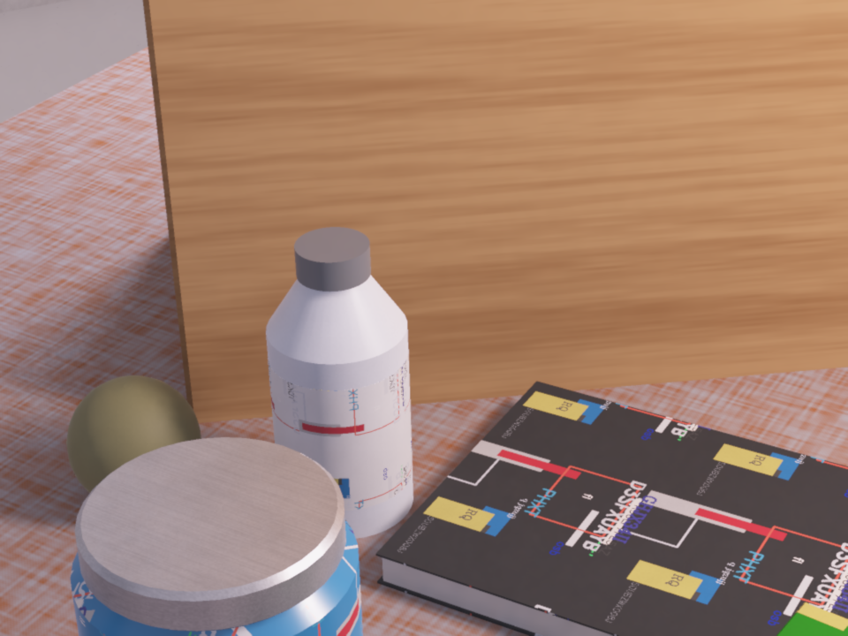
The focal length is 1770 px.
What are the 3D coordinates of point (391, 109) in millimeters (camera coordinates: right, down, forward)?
(-14, -89, 750)

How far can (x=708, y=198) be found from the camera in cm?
79.0

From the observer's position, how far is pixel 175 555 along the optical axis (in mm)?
525

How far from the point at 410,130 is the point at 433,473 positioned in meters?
0.151

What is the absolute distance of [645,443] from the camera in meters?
0.768

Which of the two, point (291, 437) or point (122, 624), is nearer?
point (122, 624)

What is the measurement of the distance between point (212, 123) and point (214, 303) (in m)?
0.087

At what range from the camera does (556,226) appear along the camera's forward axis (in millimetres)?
788

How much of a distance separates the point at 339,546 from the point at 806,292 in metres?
0.358

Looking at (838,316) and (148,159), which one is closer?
(838,316)

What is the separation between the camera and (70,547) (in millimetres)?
739

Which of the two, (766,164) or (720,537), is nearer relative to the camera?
(720,537)

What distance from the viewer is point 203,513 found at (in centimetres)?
54.2

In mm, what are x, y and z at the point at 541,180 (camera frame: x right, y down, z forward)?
(52, -60, 776)

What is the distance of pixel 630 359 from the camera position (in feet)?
2.717

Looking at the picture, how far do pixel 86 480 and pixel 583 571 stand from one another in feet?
0.692

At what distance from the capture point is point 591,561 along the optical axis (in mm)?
699
